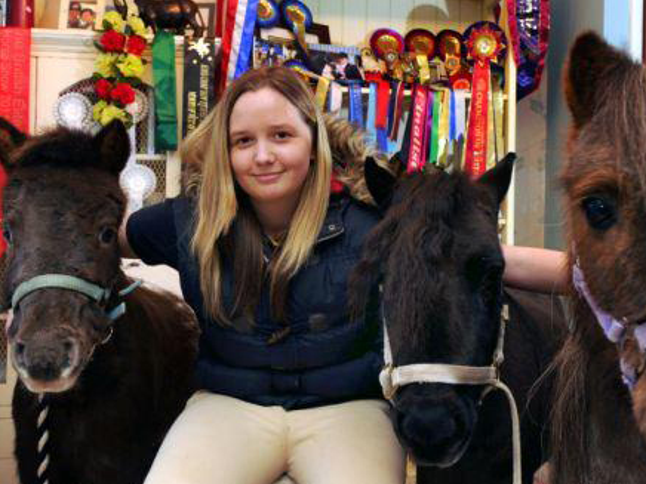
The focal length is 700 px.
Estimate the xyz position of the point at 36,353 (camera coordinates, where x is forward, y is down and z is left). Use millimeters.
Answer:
(1557, 240, 620)

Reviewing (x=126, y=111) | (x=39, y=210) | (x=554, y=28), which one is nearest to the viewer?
(x=39, y=210)

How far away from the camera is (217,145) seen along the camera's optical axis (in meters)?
1.92

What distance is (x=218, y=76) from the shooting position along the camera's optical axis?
11.4 feet

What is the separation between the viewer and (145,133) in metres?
3.57

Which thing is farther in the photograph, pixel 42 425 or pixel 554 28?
pixel 554 28

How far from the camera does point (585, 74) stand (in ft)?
3.87

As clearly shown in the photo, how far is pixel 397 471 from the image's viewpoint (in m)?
1.68

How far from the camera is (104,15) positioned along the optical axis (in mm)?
3473

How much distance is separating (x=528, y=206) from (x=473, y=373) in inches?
124

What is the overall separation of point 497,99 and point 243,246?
219 centimetres

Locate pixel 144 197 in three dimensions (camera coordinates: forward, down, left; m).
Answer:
(3.50, -0.22, 0.88)

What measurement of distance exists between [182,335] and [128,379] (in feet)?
1.53

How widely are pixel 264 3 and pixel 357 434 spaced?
2.58m

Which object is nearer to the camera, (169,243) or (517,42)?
(169,243)

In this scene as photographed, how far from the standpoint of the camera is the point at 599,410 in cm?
115

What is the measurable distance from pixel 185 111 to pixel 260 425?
81.7 inches

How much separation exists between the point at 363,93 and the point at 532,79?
92 cm

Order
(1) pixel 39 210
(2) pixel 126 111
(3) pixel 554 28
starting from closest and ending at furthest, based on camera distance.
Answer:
(1) pixel 39 210 < (2) pixel 126 111 < (3) pixel 554 28

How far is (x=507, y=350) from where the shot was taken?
68.3 inches

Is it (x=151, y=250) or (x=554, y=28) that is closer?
(x=151, y=250)

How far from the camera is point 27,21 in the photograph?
3490 millimetres

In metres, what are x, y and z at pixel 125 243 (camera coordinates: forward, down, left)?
(2.05, 0.00, 0.57)
